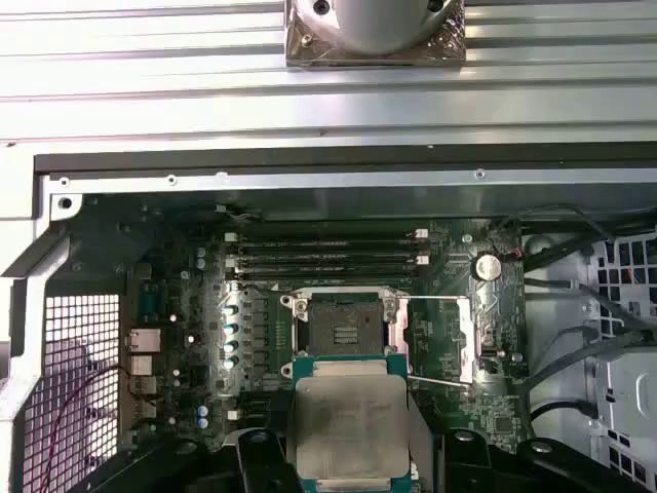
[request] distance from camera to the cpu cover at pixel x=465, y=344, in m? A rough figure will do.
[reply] Approximately 0.32 m.
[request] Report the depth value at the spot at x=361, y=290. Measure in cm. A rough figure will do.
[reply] Approximately 32 cm.
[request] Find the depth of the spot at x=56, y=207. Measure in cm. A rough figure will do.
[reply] Approximately 19 cm.
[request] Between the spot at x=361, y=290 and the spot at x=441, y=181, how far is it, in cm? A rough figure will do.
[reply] Approximately 16 cm.
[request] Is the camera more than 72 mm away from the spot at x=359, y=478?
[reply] Yes.
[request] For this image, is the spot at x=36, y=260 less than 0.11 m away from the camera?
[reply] No.
